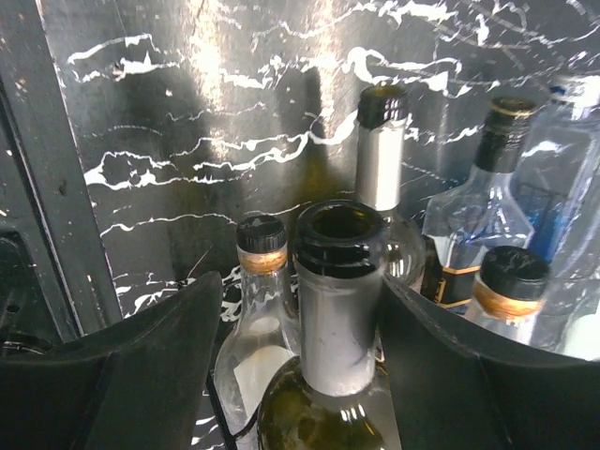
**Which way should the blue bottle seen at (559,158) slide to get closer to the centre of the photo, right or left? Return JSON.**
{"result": "left"}

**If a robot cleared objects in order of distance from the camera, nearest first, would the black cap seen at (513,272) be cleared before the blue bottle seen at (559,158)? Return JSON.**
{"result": "yes"}

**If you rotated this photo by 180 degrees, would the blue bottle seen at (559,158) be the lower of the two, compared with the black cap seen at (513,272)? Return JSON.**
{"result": "yes"}

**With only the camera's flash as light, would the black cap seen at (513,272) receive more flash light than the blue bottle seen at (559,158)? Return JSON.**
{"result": "yes"}

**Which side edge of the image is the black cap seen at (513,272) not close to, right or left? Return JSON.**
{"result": "left"}

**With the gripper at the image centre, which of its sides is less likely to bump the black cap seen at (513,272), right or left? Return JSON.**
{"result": "left"}

